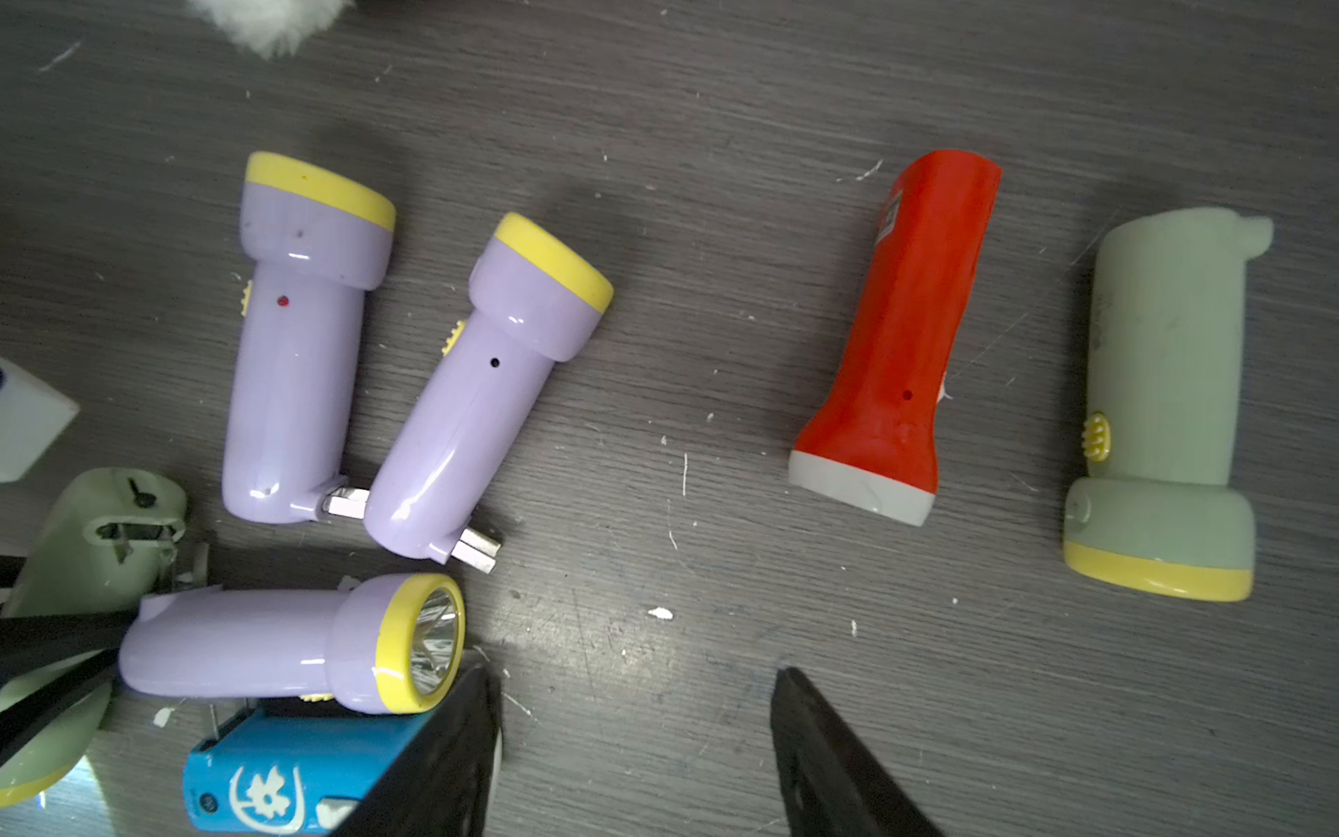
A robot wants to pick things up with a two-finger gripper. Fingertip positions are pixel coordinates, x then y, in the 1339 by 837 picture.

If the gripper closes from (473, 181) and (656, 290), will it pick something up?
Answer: No

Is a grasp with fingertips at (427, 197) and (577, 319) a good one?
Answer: No

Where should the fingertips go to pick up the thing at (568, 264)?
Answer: [[434, 354], [554, 446]]

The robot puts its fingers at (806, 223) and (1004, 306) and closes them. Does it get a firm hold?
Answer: Yes

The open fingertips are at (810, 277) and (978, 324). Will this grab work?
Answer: Yes

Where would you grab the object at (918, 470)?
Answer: [[804, 320], [951, 375]]

